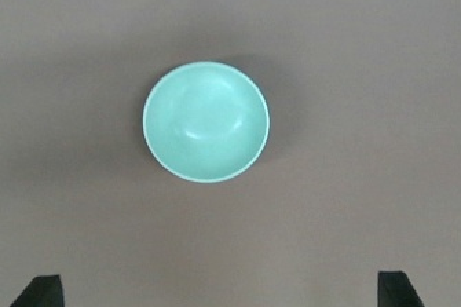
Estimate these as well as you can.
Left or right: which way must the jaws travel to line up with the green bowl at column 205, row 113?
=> left
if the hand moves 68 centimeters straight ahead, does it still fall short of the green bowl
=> No
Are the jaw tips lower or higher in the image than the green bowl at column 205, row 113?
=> Lower
